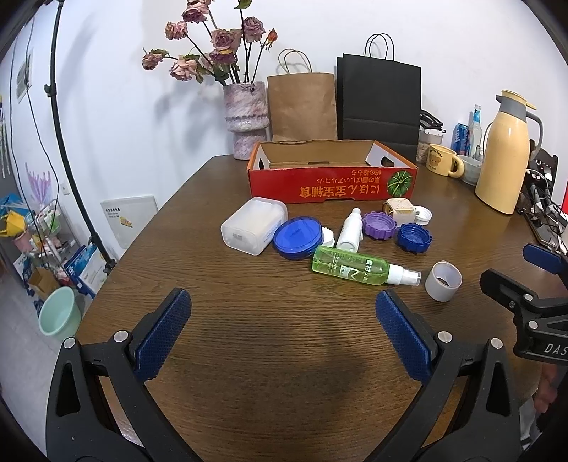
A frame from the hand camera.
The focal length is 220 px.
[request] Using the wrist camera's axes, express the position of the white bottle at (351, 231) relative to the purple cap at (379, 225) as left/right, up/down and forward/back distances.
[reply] left 6 centimeters, down 1 centimeter, back 3 centimeters
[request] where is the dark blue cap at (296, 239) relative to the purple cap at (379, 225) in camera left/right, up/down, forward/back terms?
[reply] left 13 centimeters, down 2 centimeters, back 3 centimeters
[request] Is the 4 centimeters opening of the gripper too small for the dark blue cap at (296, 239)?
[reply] yes
